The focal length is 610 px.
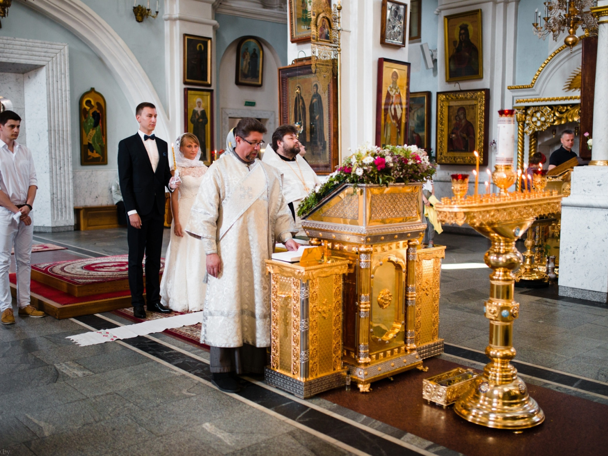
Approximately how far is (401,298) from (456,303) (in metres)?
2.22

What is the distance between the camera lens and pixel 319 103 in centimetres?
765

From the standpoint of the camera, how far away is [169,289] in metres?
5.76

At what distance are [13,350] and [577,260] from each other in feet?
17.8

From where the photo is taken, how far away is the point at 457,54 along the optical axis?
39.8 ft

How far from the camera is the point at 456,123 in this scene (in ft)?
40.3

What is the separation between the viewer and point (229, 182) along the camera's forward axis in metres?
3.82

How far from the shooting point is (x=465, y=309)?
5939 mm

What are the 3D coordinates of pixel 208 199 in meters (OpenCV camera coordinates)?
(-0.59, -0.18, 3.78)

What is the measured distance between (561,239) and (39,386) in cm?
526

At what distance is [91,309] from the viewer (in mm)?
5725

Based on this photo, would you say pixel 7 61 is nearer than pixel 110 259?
No

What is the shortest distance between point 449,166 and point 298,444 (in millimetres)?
10311

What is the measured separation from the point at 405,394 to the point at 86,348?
8.07ft

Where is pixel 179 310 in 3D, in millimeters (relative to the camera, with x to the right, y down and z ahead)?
(-1170, 774, 5714)

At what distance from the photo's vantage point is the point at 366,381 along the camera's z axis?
3.80 metres

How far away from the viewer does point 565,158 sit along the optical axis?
878 cm

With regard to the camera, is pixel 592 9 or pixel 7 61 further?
pixel 7 61

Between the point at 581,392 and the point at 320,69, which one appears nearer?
the point at 581,392

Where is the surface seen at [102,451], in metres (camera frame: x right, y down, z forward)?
(-0.98, 1.08, 2.95)

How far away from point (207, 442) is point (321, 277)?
116cm

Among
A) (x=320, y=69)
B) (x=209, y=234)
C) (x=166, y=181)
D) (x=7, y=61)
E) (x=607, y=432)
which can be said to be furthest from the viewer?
(x=7, y=61)

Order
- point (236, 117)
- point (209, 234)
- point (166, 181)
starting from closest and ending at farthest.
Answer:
point (209, 234) < point (166, 181) < point (236, 117)
